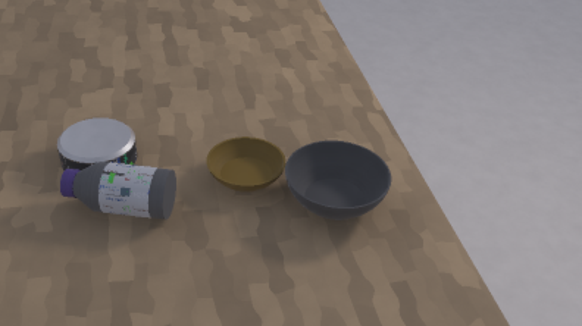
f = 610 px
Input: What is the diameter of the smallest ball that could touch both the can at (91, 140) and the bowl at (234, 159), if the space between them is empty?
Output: 0.085 meters.
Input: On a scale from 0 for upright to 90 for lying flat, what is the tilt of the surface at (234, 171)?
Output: 90°.
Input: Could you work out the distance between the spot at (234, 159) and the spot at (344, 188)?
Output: 0.139 meters.
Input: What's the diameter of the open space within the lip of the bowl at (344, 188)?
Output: 0.115 meters.
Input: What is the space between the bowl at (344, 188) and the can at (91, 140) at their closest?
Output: 0.180 meters.
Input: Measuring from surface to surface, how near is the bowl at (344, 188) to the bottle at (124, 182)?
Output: 0.119 meters.
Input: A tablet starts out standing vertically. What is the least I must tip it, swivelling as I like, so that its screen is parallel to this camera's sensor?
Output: 38°.
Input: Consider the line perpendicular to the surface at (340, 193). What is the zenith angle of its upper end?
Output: 0°.
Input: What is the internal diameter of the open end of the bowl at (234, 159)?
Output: 0.086 meters.
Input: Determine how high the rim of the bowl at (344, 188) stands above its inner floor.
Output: 0.038 meters.
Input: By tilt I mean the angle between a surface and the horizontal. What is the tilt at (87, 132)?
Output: 0°.
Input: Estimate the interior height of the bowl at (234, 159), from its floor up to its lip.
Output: 0.020 meters.
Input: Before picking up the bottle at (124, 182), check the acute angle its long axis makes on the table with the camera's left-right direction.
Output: 6°.
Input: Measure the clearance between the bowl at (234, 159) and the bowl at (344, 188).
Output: 0.009 meters.
